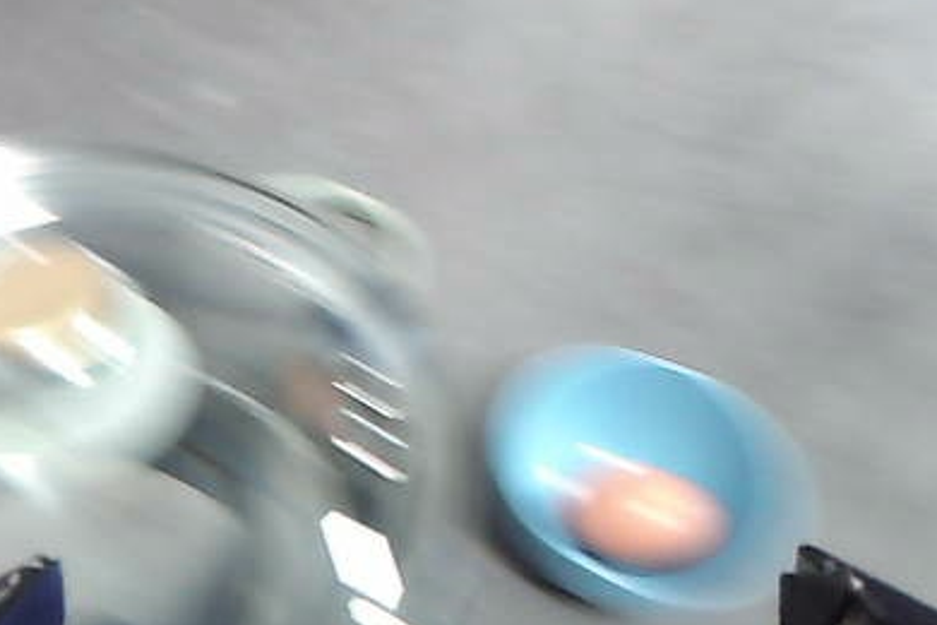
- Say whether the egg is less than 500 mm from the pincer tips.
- yes
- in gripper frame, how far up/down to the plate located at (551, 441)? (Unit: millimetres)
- You'd move 127 mm down.
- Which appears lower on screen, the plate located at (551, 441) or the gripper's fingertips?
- The gripper's fingertips are lower in the photo.
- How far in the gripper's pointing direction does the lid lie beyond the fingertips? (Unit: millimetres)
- Still 142 mm.
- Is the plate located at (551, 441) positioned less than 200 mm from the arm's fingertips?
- no
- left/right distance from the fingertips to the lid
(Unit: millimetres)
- For the lid: 109 mm left.
